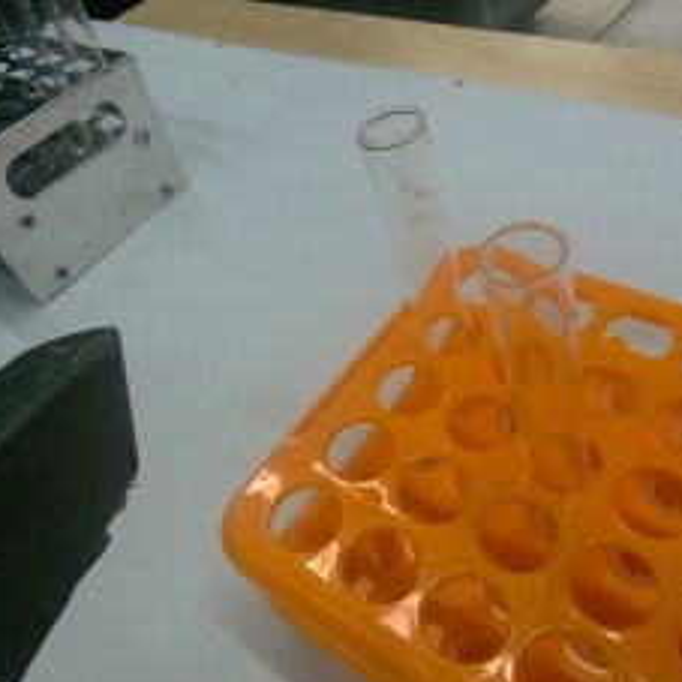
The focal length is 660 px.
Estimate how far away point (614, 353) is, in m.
0.174
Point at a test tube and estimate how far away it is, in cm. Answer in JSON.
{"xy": [557, 470], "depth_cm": 15.0}
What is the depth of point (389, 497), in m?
0.157
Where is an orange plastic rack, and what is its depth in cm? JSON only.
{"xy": [518, 599], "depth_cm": 13.7}
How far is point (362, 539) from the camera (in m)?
0.153
